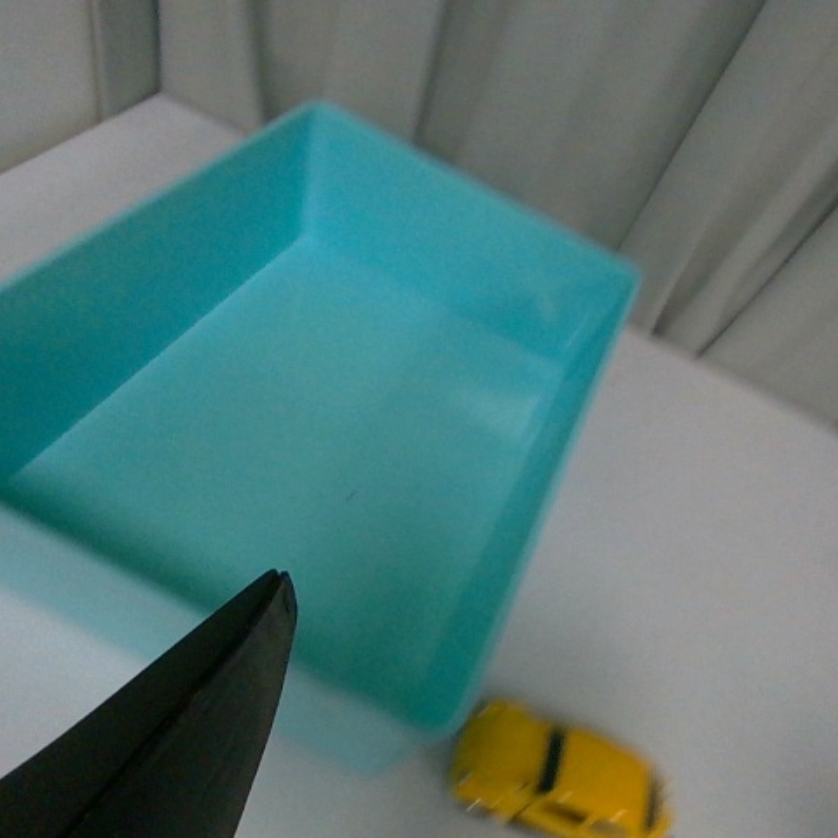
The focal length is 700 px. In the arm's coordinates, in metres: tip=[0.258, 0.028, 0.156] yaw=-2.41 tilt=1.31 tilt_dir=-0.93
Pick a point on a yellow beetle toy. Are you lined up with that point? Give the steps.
Yellow beetle toy: pixel (559, 791)
Going straight down, the gripper lands: below the image
Error right in the image ≈ 0.091 m
Error up in the image ≈ 0.035 m
Image right, in the arm's axes = (cos(yaw), sin(yaw)) = (cos(-2.41), sin(-2.41)) = (-0.744, -0.668)
Image up, in the arm's axes = (-sin(yaw), cos(yaw)) = (0.668, -0.744)
Move = error right * image right + error up * image up = 0.091 * (-0.744, -0.668) + 0.035 * (0.668, -0.744) = (-0.044, -0.087) m
Target = tip + move = (0.258, 0.028) + (-0.044, -0.087) = (0.214, -0.059) m
Distance to move = sqrt((-0.044)^2 + (-0.087)^2) = 0.097 m
Lined up (within 0.02 m)? 0.097 >= 0.02, so no
